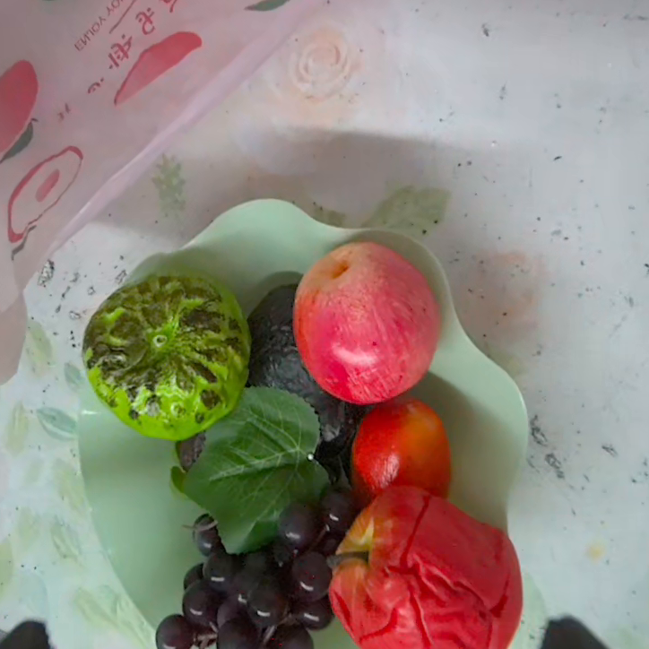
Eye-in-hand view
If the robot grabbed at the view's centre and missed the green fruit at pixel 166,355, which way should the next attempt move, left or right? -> Left
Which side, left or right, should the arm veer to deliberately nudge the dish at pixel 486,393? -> Right
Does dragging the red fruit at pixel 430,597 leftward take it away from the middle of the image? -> No
